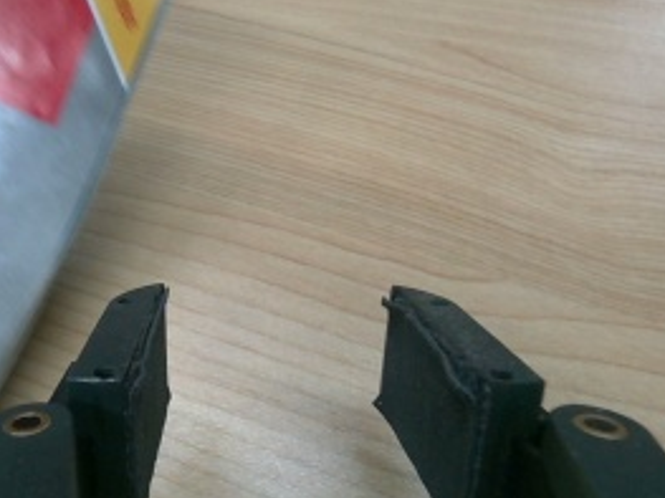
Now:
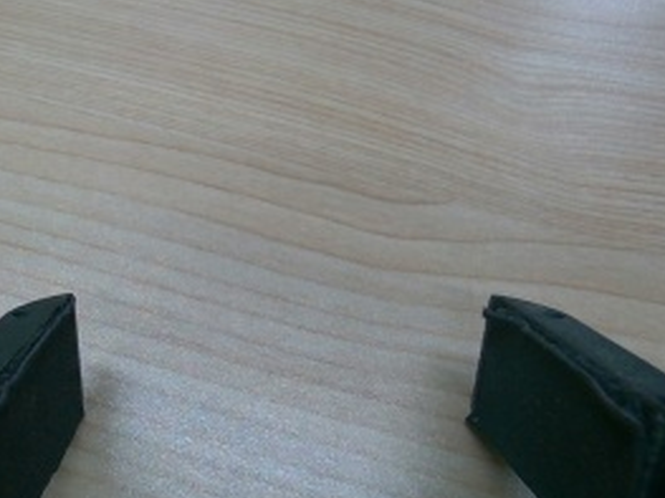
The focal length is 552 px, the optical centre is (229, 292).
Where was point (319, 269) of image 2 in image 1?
[382, 338]
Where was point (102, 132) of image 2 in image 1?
[196, 207]
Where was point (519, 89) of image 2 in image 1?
[574, 173]
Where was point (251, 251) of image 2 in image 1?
[322, 319]
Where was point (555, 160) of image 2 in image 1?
[605, 243]
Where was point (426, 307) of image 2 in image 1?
hidden
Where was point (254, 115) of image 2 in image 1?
[327, 194]
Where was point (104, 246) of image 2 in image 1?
[197, 309]
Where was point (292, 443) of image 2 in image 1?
[353, 491]
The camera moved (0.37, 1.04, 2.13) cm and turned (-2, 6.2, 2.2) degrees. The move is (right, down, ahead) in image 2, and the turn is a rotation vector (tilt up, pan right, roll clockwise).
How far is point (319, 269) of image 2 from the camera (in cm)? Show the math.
In image 1: (382, 338)
Lens distortion: small
Corrected for the turn = (382, 338) rotated by (2, -6.2, -2.2) degrees = (320, 313)
Shift in y = 313 − 269 = 44 px
Pixels from centre = 313 − 292 = 21 px
Depth = (focal length × move down − pixels from centre × move ahead) ÷ shift = (552 × 1.04 − 21 × 2.13) ÷ 44 = (574.08 − 44.73) ÷ 44 = 529.35 ÷ 44 = 12.0 cm
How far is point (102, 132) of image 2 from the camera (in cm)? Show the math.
In image 1: (196, 207)
Lens distortion: small
Corrected for the turn = (196, 207) rotated by (2, -6.2, -2.2) degrees = (131, 188)
Shift in y = 188 − 132 = 56 px
Pixels from centre = 188 − 292 = -104 px
Depth = (focal length × move down − pixels from centre × move ahead) ÷ shift = (552 × 1.04 − (-104) × 2.13) ÷ 56 = (574.08 − (-221.52)) ÷ 56 = 795.6 ÷ 56 = 14.2 cm
